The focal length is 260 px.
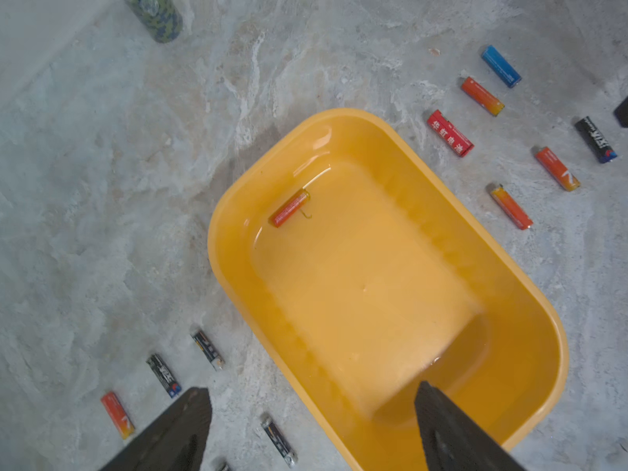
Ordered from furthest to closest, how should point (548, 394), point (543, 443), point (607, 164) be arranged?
point (607, 164) → point (543, 443) → point (548, 394)

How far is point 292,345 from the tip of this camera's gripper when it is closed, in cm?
12.3

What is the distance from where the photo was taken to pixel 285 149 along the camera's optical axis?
20.7 centimetres

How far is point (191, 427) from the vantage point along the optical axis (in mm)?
77

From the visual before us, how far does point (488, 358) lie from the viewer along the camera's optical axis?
218mm

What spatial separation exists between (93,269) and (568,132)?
47.4 cm

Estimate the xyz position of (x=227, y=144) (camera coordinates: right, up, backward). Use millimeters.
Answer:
(-87, 85, -270)

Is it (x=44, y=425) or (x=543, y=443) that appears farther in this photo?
(x=44, y=425)

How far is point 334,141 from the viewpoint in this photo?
0.236m

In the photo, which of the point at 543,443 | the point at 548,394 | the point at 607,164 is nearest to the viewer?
the point at 548,394

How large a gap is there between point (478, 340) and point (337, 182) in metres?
0.181

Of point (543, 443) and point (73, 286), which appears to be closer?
point (543, 443)

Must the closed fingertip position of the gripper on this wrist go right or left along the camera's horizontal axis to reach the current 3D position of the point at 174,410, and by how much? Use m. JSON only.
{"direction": "left", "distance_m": 0.042}

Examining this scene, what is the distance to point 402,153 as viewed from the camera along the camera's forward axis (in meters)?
0.194

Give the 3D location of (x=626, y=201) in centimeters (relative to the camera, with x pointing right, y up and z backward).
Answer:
(27.8, 2.9, -23.3)

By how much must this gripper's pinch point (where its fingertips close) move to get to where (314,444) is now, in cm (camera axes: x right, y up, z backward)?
(0.0, -12.0, -13.4)

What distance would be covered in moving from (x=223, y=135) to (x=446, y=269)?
247 millimetres

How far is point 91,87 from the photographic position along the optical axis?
289 millimetres

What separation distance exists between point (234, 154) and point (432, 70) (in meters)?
0.210

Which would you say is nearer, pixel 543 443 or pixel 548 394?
pixel 548 394

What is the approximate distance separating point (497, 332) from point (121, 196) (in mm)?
375

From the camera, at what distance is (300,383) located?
0.178m

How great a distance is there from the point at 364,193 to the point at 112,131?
0.885 ft

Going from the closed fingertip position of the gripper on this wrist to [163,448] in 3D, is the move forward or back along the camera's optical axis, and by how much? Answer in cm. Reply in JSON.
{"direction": "back", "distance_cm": 2.9}

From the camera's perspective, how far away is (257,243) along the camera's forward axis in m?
0.252

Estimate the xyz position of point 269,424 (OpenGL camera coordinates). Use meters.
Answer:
(-0.040, -0.159, -0.231)

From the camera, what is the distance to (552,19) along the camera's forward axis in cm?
26.0
